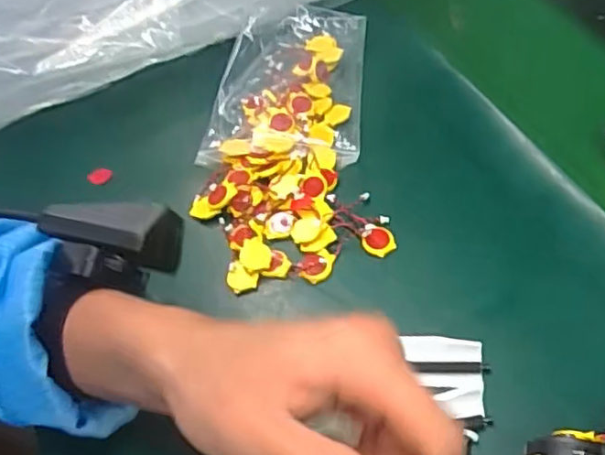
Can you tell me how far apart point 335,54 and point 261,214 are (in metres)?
0.178

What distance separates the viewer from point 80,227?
0.332 metres

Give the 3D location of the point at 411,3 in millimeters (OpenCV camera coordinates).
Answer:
(103, -208, 590)

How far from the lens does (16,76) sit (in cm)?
53.0

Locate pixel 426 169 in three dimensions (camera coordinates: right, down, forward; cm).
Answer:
(8.5, -3.9, 42.6)

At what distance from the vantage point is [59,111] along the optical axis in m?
0.570

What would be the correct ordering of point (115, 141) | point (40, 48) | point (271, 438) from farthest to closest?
point (115, 141)
point (40, 48)
point (271, 438)

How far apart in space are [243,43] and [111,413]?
0.315 metres

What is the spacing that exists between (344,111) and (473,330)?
0.697ft

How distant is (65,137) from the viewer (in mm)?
572

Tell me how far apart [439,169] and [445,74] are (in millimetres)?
101

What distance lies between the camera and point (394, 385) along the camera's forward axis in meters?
0.215

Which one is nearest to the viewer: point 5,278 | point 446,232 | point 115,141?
point 5,278

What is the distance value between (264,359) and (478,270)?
7.85 inches

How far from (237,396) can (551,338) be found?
0.207m

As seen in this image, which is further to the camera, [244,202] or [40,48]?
[40,48]

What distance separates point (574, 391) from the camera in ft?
1.053

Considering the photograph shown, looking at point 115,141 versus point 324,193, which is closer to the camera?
point 324,193

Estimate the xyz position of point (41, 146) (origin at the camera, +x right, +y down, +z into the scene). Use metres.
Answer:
(-0.217, -0.067, 0.566)

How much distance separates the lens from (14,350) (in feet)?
0.984

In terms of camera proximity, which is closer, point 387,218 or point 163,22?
point 387,218

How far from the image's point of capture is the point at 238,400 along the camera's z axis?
21.2 cm

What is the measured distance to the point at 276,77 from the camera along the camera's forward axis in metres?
0.523
